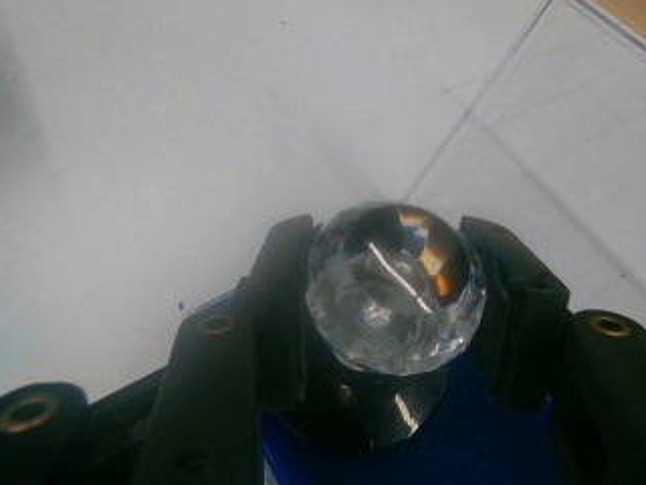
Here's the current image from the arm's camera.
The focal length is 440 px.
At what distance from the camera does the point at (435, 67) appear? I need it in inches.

The depth is 9.1 in.

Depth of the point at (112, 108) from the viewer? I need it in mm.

198 mm from the camera.

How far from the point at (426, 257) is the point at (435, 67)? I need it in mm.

They're about 177 mm apart.

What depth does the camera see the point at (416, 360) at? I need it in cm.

Around 8.5 cm.

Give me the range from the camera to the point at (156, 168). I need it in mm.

The camera is 183 mm from the point at (156, 168).

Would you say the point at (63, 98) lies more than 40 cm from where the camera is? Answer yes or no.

No.

